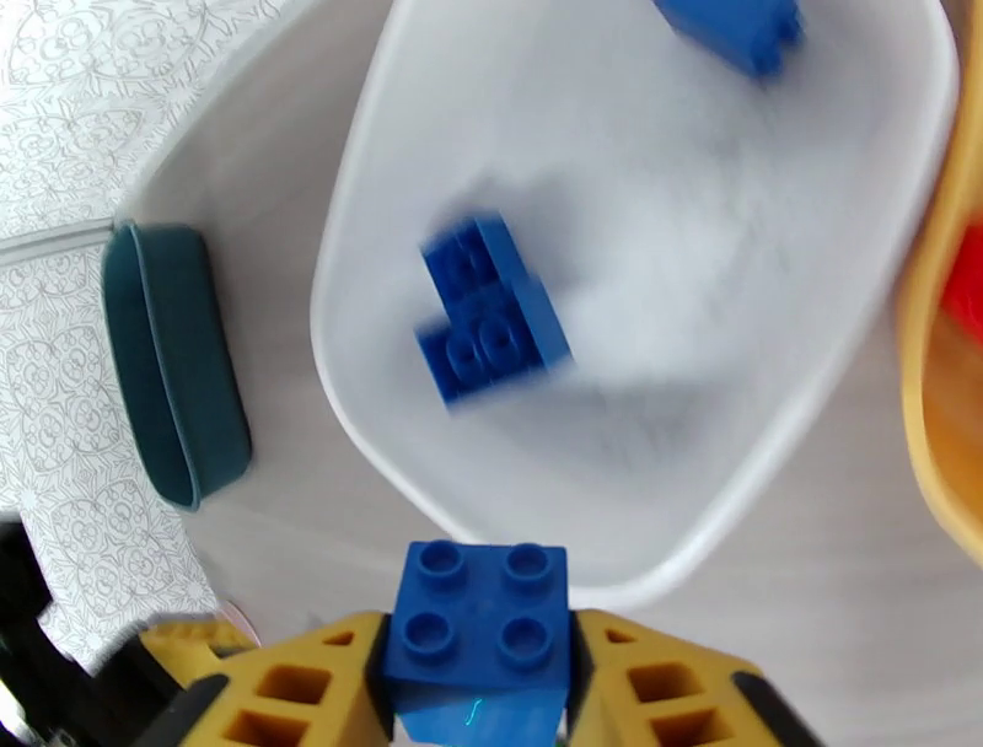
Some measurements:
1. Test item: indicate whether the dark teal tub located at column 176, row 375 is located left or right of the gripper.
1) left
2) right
1
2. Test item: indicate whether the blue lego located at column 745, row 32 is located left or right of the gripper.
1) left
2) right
2
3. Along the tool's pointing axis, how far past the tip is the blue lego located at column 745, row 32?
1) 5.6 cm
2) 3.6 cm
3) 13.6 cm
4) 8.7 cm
4
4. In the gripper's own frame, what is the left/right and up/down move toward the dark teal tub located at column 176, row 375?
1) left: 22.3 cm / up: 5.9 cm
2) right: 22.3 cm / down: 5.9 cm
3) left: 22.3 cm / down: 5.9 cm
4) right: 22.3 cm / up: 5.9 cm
3
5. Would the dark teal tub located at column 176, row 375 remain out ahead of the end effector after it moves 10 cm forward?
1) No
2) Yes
2
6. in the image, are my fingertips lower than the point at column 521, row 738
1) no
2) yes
1
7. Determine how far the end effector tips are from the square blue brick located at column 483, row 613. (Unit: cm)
1.3 cm.
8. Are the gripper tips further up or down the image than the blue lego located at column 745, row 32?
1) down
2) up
1
